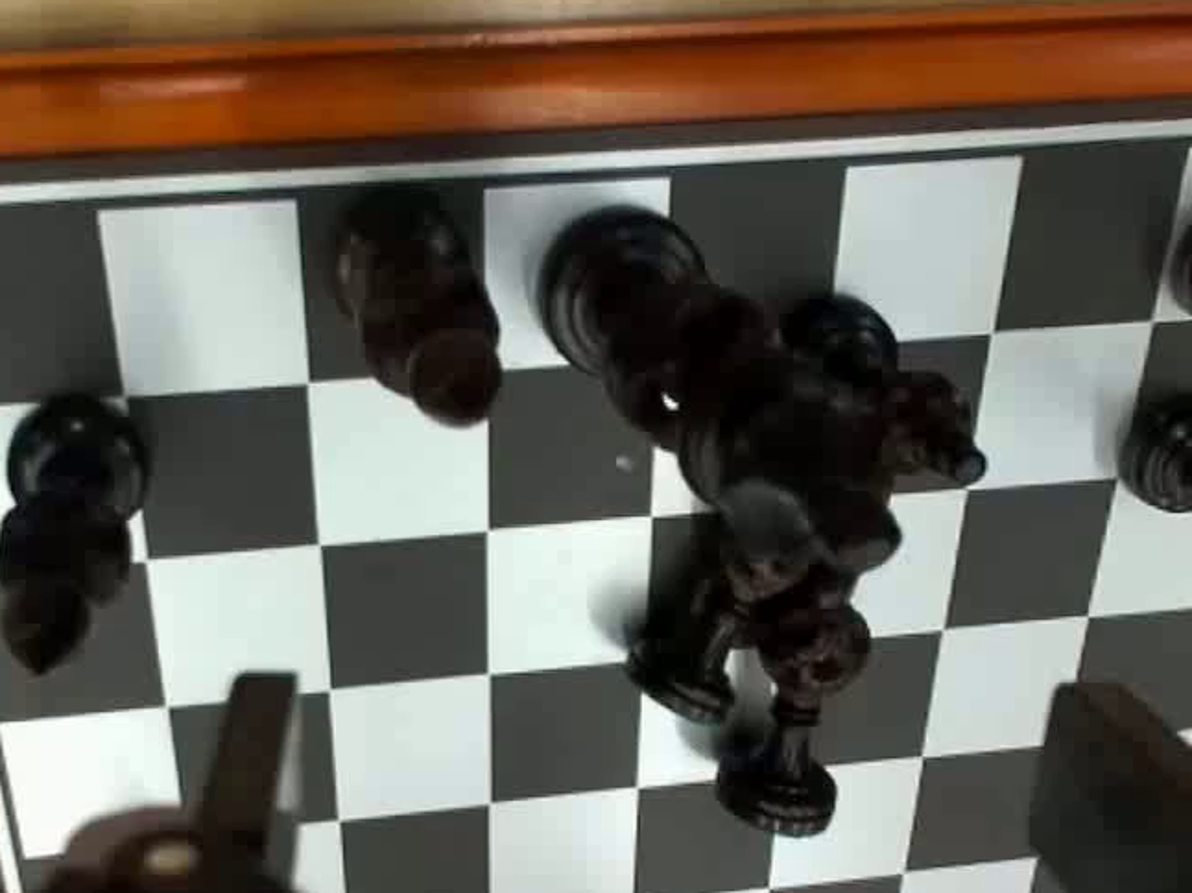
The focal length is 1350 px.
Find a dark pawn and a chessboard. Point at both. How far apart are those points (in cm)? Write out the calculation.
Dark pawn: at (412, 296), depth ≈ 23.5 cm
Chessboard: at (403, 558), depth ≈ 31.8 cm
Offset in the image plane ≈ 4.4 cm
Depth offset = 31.8 − 23.5 = 8.3 cm
Total distance = √(offset in the image plane² + depth offset²) = √(4.4² + 8.3²) = 9.4 cm
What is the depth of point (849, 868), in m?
0.382
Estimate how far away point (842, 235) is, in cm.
29.8
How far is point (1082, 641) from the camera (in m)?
0.359
